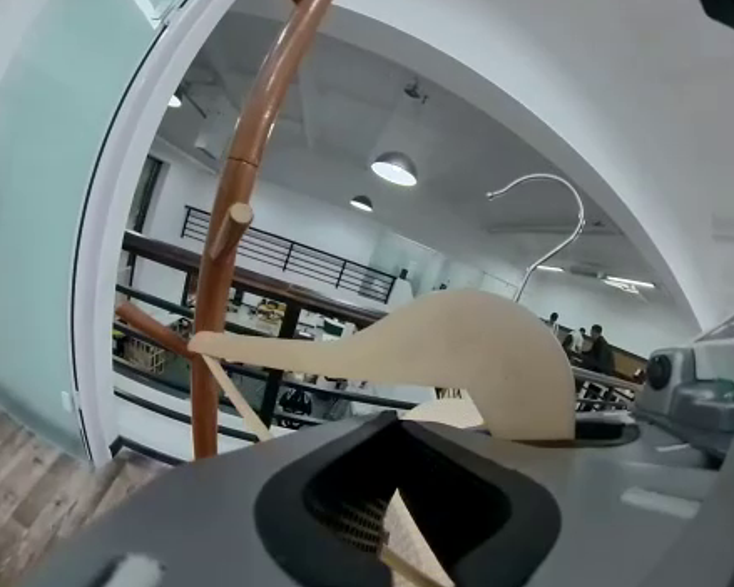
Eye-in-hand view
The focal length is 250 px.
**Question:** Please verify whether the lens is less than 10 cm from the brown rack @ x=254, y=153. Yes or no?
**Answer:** No

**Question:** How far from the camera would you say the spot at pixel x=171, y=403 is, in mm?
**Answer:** About 1226 mm

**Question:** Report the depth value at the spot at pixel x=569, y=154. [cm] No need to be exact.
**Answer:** About 110 cm

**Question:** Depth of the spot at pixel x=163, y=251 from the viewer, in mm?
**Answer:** About 891 mm

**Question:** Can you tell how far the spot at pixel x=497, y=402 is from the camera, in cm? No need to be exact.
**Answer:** About 10 cm

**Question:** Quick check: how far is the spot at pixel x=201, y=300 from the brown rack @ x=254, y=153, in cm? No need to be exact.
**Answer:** About 15 cm

